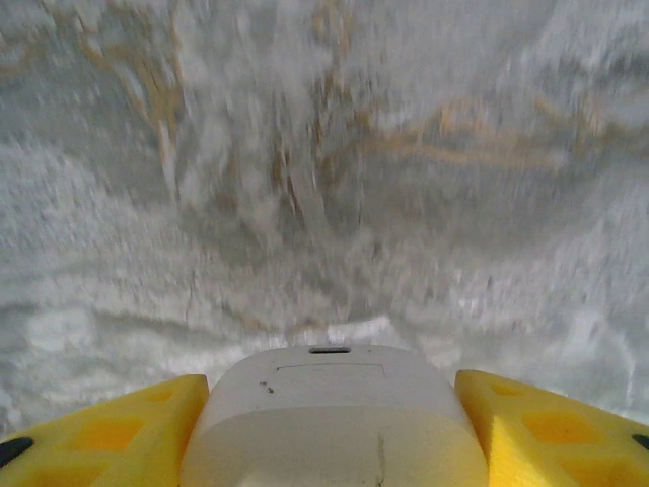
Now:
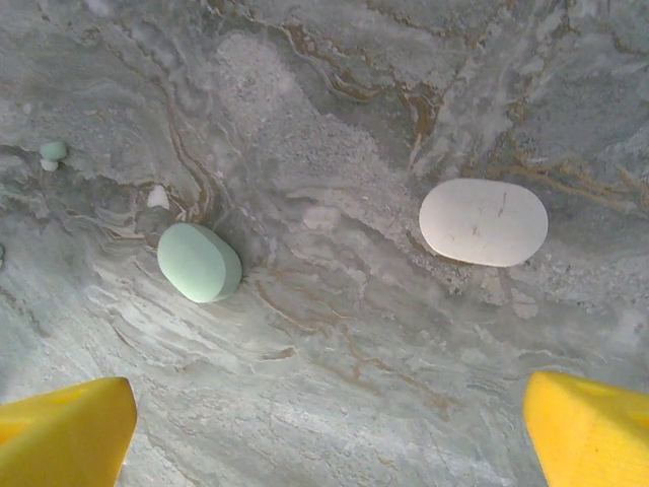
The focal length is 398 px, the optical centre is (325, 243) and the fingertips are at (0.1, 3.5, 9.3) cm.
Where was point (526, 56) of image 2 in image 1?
out of view
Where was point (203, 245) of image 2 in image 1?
out of view
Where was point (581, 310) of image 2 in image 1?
[519, 336]
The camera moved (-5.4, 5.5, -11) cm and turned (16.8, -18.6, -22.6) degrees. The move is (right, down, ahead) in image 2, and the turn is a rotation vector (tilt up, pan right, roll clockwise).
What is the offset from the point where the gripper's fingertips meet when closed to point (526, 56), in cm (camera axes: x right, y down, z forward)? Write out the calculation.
Match in image 1: out of view, so can't triangulate
Depth ≈ 20.9 cm
Right of the camera ≈ 10.7 cm
Down from the camera ≈ -10.0 cm
From the fingertips = (right, down, depth) - fingertips = (10.7, -10.0, 20.9) - (0.1, 3.5, 9.3) = (10.6, -13.5, 11.6) cm
Would the fingertips close on that exact spot? no
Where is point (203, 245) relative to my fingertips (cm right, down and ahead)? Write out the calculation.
Match in image 1: out of view, so can't triangulate
Depth ≈ 25.1 cm
Right of the camera = (x - centre x) · depth / focal length = (203 - 325) · 25.1 / 398 = -7.7 cm
Down from the camera = (y - centre y) · depth / focal length = (245 - 243) · 25.1 / 398 = 0.1 cm
From the fingertips = (right, down, depth) - fingertips = (-7.7, 0.1, 25.1) - (0.1, 3.5, 9.3) = (-7.8, -3.4, 15.8) cm
Would the fingertips close on that exact spot? no
